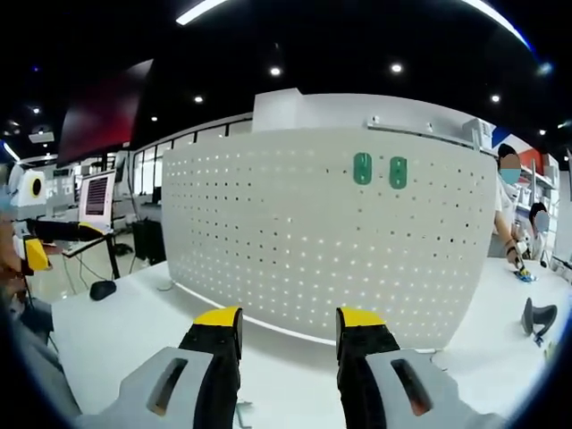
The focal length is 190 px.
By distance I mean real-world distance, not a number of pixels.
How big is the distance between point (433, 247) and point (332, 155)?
20.3 cm

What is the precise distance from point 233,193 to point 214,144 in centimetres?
11.1

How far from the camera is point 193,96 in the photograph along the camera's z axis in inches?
107.73

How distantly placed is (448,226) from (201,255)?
0.468 m

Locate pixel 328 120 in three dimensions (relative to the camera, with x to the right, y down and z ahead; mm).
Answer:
(579, -1487, 2455)

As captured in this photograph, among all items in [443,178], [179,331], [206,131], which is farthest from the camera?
[206,131]

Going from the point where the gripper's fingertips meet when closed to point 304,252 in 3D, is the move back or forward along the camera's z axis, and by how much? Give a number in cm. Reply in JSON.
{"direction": "forward", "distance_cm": 16.5}

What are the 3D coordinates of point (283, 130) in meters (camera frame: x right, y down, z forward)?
(-0.008, -0.143, 0.272)

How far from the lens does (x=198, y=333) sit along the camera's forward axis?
0.221 feet

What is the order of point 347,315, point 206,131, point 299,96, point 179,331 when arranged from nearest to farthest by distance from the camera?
point 347,315
point 179,331
point 299,96
point 206,131

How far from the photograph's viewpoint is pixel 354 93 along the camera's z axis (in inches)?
89.49

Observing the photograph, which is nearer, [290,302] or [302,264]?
[302,264]

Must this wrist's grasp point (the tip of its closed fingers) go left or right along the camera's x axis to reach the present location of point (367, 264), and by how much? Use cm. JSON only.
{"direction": "right", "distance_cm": 10.6}

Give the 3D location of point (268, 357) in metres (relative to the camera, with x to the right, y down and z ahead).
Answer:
(-0.035, 0.237, 0.263)

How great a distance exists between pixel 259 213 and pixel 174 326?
30.1 centimetres

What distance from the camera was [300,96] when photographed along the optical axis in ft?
8.240

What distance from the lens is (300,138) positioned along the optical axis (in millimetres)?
265

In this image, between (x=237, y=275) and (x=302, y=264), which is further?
(x=237, y=275)

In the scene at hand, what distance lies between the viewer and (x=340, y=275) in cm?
27.7

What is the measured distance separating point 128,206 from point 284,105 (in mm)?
4282

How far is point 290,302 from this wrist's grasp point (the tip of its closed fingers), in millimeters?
211

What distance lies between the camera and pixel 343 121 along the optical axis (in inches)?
93.90

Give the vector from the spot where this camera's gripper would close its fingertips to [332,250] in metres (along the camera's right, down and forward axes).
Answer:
(0.053, -0.011, 0.148)

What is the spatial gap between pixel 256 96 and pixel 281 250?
3096 millimetres

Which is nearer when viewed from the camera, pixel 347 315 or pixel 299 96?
pixel 347 315

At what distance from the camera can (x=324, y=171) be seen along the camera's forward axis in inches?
10.27

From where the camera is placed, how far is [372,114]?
2.221 m
